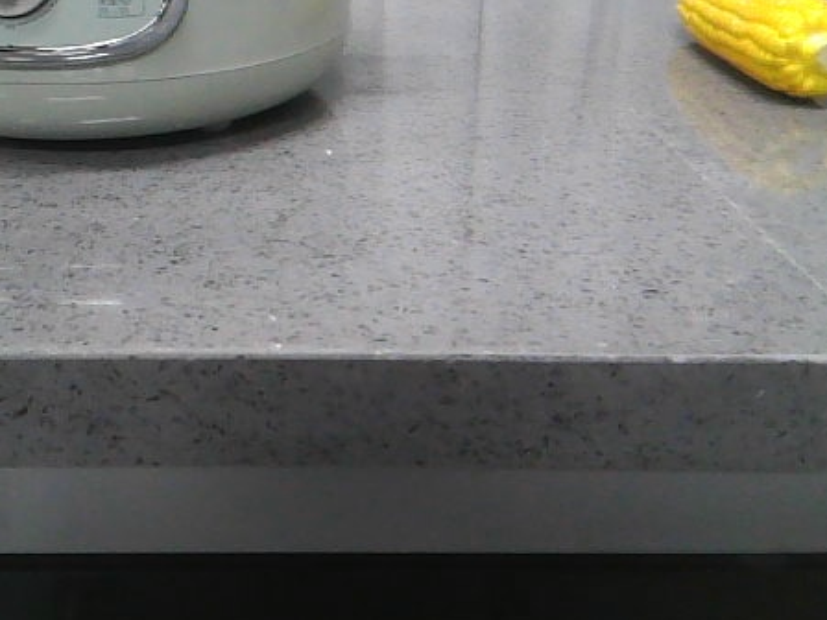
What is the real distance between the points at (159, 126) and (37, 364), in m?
0.143
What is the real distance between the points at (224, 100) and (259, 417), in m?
0.158
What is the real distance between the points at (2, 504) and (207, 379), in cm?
9.5
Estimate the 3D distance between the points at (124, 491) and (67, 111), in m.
0.147
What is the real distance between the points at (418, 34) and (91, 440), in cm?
66.0
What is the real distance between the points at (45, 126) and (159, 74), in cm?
5.0
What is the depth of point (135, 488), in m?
0.292
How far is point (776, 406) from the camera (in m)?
0.255
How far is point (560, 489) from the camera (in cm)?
29.3
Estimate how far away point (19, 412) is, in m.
0.258
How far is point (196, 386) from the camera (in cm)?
25.4
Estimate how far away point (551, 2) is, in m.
0.858
